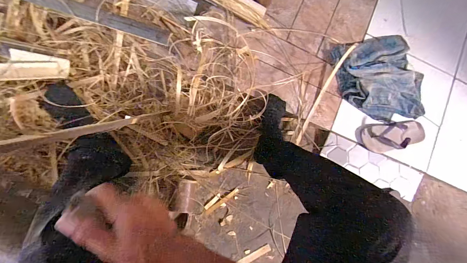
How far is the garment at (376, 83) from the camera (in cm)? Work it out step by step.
Endpoints: (335, 75), (424, 75)
Physical span ≈ 31.9 cm
Span in pixels = 424 - 335 = 89 px
Focal length ≈ 240 px
Depth = focal length * physical span / span in pixels = 240 * 31.9 / 89 = 86.0 cm
